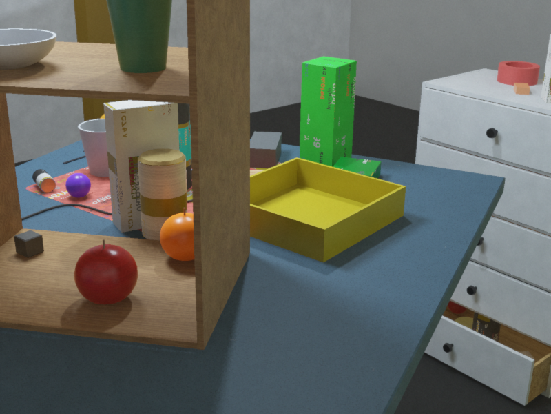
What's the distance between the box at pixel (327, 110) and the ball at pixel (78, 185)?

0.454 metres.

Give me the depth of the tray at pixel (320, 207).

1.173 metres.

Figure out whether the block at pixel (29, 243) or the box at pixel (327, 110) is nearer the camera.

The block.

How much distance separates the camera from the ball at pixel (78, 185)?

1.183 metres.

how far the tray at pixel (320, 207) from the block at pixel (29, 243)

0.445 metres.

